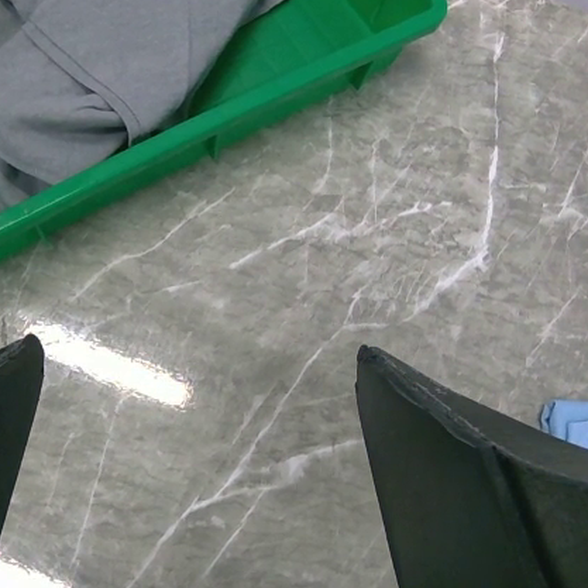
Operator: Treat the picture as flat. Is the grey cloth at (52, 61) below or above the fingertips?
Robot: above
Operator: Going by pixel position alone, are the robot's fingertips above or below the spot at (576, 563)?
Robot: above
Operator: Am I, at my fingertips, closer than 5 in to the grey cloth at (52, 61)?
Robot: no
